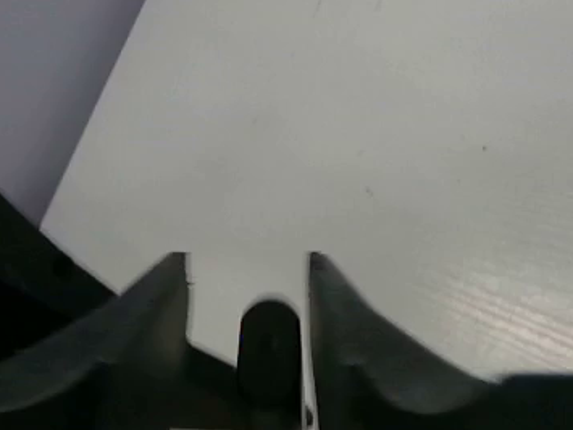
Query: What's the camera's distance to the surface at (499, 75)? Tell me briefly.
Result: About 363mm from the camera.
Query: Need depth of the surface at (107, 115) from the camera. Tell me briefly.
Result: 689mm.
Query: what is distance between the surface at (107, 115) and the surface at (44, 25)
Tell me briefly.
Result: That's roughly 135mm.
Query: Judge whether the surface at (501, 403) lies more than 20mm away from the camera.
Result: yep
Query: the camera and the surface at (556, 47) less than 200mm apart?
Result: nope
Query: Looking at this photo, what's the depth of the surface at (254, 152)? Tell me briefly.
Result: Around 491mm.
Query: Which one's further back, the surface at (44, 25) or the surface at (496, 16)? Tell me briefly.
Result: That would be the surface at (44, 25).
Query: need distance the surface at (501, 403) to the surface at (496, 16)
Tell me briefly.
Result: Just about 383mm.
